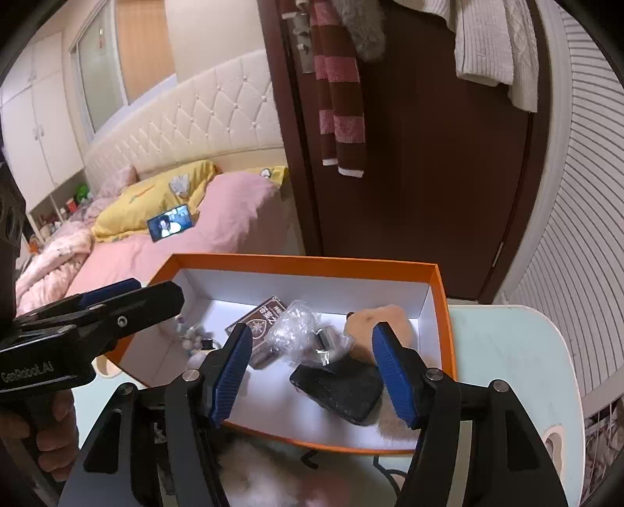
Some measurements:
Measured from the camera, the point at x=471, y=183 is 0.550 meters away.
Measured from the camera, the point at x=259, y=285 is 0.212 meters away.
Measured from the camera, the point at x=207, y=182 is 0.758 meters away.
